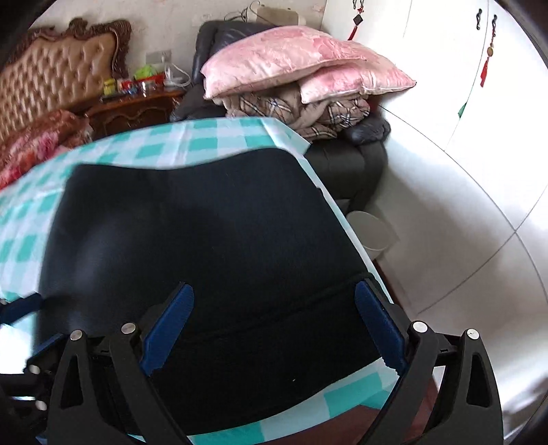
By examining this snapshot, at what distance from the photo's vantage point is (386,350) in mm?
71

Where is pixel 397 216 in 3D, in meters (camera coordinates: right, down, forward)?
(0.568, -0.054, 0.875)

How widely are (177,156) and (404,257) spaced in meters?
0.97

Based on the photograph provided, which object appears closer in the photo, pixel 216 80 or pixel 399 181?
pixel 216 80

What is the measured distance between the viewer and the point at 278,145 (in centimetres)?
40.4

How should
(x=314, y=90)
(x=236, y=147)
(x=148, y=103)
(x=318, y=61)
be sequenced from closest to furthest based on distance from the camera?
(x=236, y=147) → (x=318, y=61) → (x=314, y=90) → (x=148, y=103)

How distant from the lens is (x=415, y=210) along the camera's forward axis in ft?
2.51

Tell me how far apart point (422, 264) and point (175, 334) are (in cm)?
97.3

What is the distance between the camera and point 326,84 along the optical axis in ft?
2.02

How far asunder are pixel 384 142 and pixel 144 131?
96.9 centimetres

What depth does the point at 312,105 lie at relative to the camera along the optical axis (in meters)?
0.67

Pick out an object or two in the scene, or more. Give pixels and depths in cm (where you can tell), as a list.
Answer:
- pants [206,240]
- white bin [373,233]: 95.7 cm
- bed headboard [58,72]
- dark armchair [360,164]: 79.8 cm

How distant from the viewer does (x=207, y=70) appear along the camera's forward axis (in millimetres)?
642

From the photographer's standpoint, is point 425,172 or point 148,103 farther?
point 148,103

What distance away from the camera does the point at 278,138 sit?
0.42m

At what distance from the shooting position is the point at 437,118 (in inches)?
21.63

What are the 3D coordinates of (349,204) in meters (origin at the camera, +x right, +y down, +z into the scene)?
(0.339, -0.109, 0.929)

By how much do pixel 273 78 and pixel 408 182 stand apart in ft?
2.25
